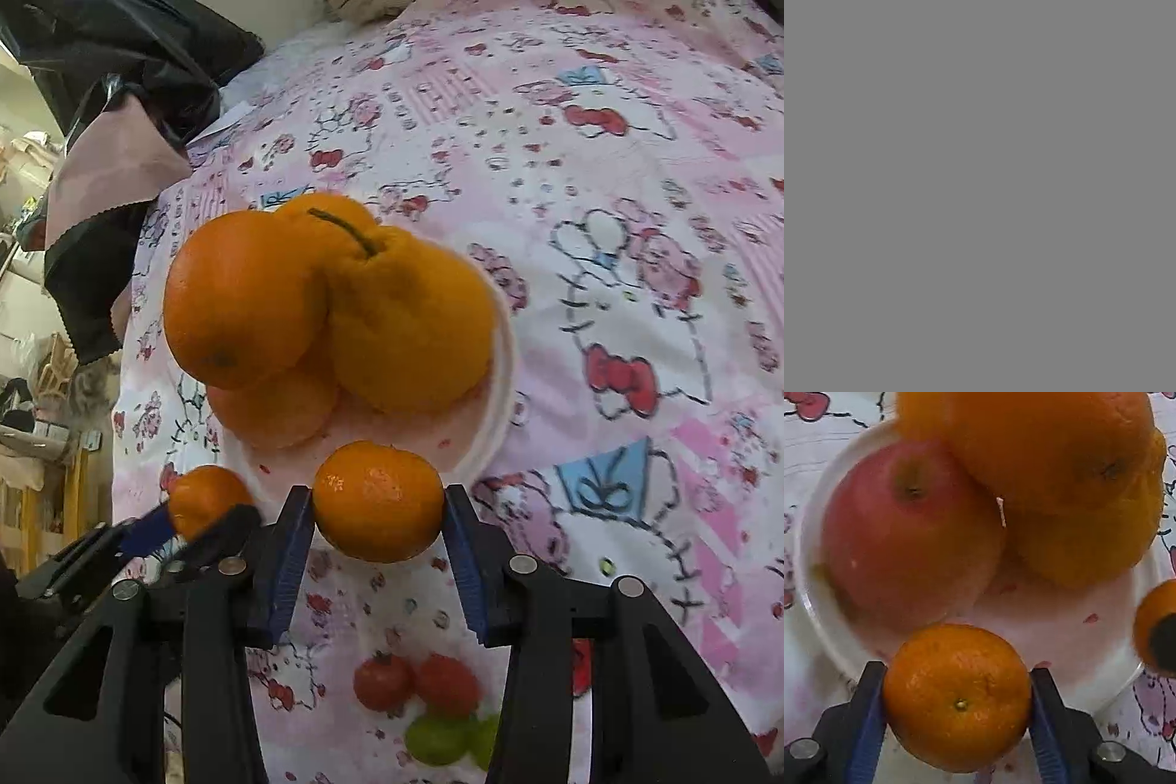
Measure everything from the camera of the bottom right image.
The mandarin at pixel 957,697 is approximately 41 mm in width.
Measured in 3D, the distance from the apple at pixel 913,532 to the mandarin at pixel 957,697 is 67 mm.
Of the big orange at pixel 1049,411 and the apple at pixel 913,532, the more remote from the camera is the apple.
